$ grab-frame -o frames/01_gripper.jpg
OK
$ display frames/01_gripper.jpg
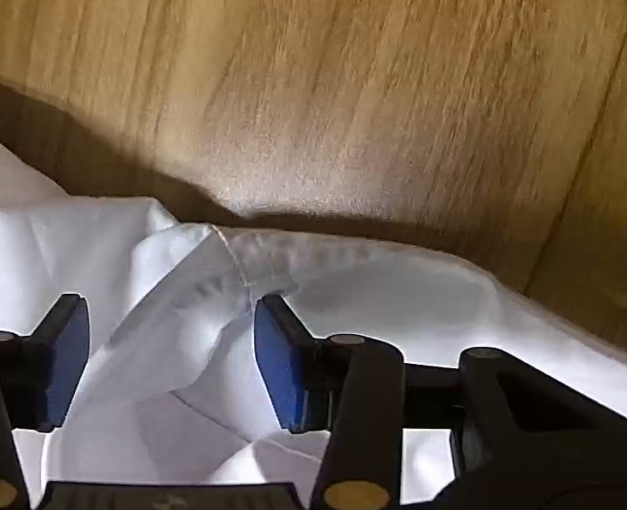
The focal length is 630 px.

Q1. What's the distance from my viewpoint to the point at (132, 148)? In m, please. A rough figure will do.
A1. Looks like 0.20m.

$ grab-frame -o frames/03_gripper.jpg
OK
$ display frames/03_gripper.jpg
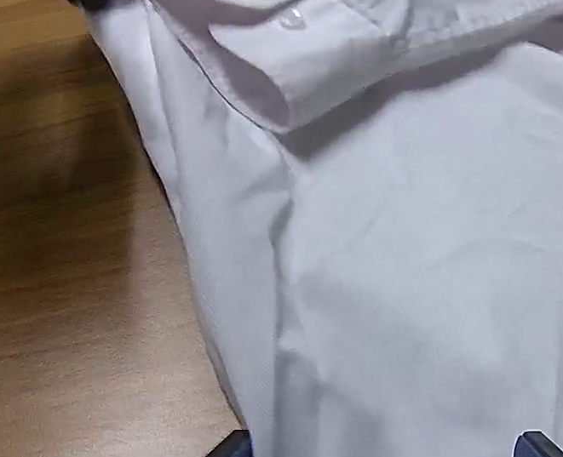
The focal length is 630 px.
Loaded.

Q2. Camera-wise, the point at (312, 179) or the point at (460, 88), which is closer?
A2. The point at (312, 179) is closest.

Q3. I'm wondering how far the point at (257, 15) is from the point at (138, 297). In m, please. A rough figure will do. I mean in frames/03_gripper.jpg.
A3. Approximately 0.12m.

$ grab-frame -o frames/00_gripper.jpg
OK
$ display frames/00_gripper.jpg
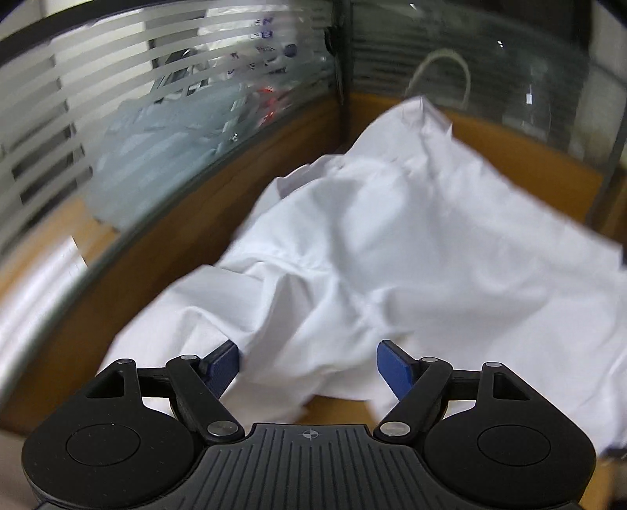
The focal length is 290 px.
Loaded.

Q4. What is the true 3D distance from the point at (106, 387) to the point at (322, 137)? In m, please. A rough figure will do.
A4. Around 0.53m, point to point.

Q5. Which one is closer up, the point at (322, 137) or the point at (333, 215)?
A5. The point at (333, 215) is closer.

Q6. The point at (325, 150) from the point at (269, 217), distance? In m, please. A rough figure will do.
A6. That's roughly 0.33m.

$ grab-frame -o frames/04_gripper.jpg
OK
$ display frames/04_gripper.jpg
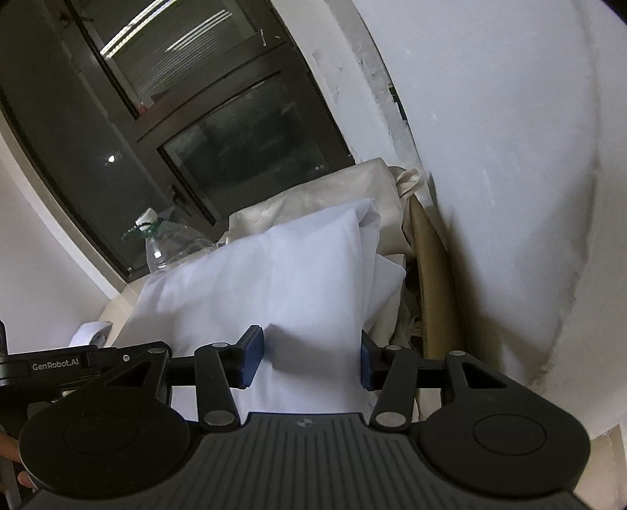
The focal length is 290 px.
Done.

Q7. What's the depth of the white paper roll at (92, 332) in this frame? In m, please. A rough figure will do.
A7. 1.09m from the camera.

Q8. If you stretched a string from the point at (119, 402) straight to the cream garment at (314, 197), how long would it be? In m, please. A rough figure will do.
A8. Estimated: 0.32m.

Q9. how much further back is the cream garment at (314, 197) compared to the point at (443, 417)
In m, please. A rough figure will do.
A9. It's 0.29m deeper.

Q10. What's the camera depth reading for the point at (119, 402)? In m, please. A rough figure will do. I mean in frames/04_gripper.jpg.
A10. Depth: 0.05m.

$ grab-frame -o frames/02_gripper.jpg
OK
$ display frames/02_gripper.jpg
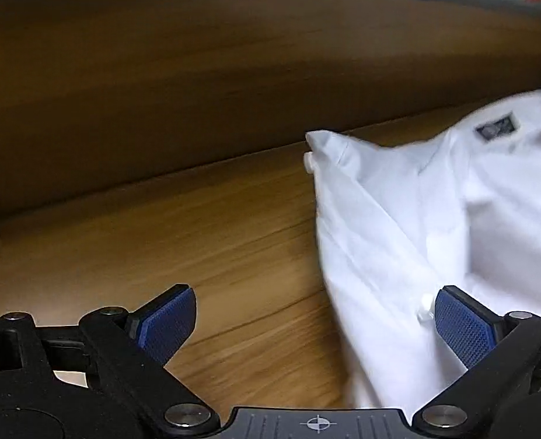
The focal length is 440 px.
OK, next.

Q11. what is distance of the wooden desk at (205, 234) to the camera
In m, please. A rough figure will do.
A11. About 0.23m from the camera.

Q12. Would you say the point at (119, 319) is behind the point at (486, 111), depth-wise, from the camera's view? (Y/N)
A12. N.

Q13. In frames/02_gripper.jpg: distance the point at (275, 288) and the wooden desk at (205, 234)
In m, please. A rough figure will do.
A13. About 0.05m.

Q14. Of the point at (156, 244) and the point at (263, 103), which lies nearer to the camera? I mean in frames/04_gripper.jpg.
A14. Should be the point at (156, 244).

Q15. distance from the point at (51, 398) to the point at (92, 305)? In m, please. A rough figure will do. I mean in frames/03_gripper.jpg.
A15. Around 0.04m.

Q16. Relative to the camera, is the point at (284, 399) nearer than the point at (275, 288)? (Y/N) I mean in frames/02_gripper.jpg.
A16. Y.

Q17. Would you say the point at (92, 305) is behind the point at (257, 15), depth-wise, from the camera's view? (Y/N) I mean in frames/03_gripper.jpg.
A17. N.

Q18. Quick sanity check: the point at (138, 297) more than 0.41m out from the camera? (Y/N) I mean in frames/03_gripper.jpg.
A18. N.

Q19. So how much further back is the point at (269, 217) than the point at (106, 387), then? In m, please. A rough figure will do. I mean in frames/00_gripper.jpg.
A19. The point at (269, 217) is farther by 0.19m.

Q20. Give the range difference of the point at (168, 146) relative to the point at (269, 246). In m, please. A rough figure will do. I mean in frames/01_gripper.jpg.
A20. The point at (168, 146) is farther by 0.04m.

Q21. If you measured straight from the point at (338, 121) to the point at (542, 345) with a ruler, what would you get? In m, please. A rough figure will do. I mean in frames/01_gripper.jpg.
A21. Around 0.08m.

